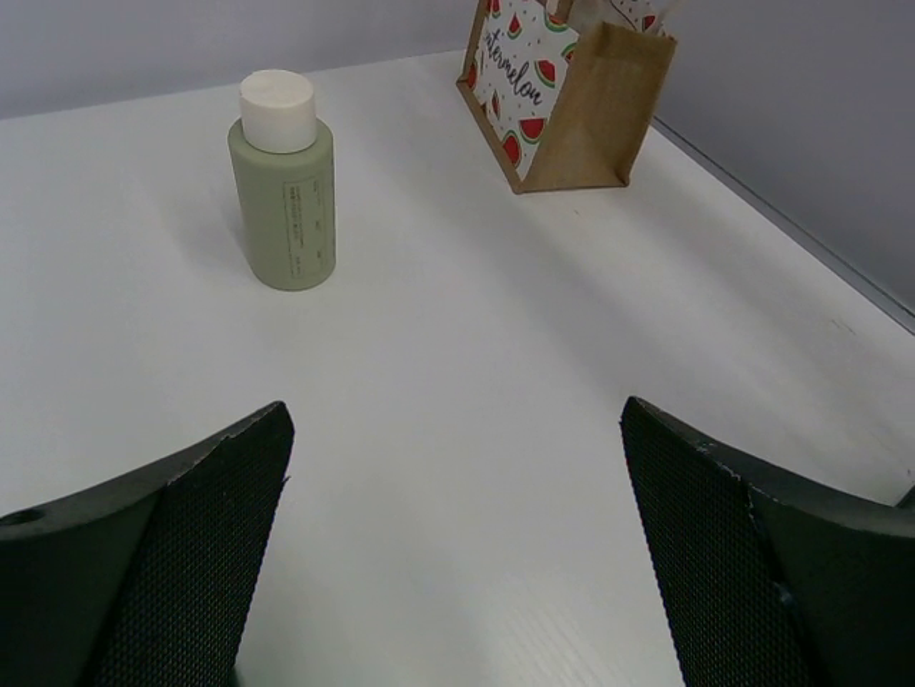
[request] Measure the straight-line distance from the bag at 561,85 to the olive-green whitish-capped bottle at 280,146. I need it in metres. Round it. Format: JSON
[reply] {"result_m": 0.27}
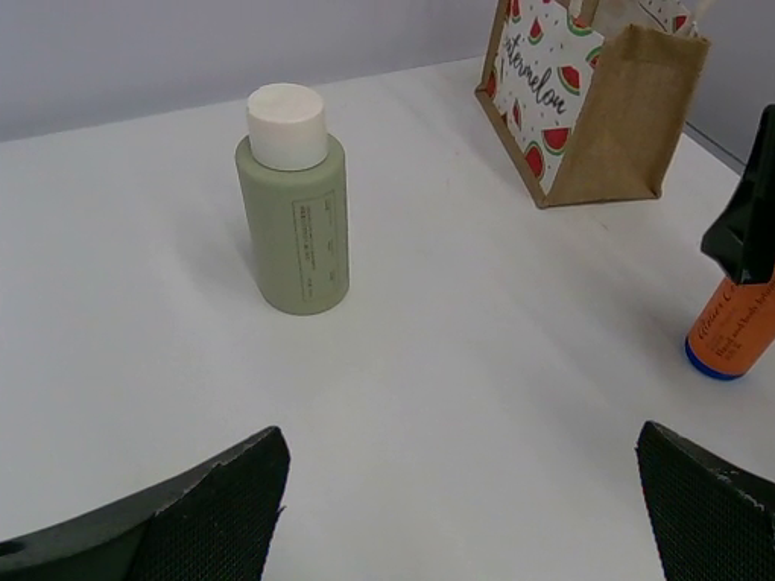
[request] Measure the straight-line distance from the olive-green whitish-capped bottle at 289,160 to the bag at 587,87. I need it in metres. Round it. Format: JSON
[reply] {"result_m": 0.27}
